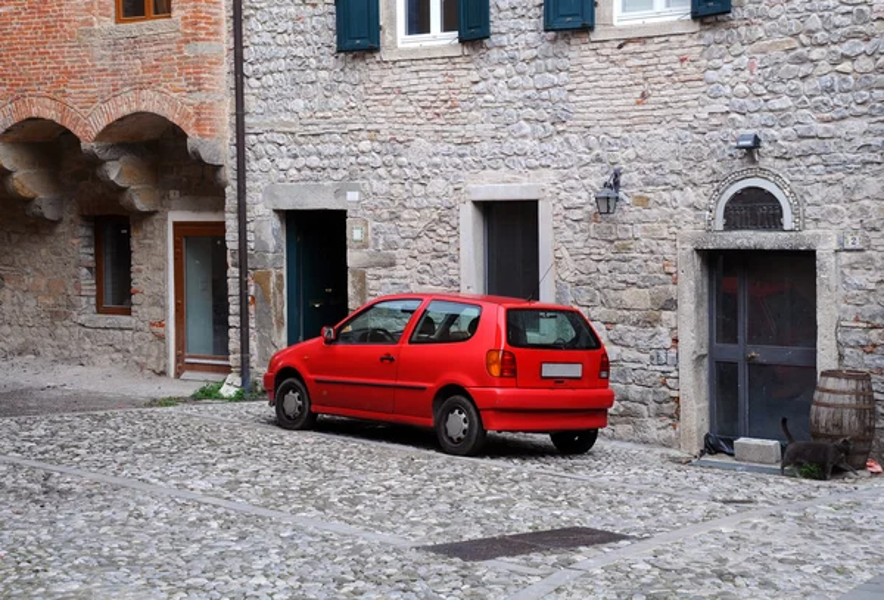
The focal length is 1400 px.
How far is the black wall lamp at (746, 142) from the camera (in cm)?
1315.6
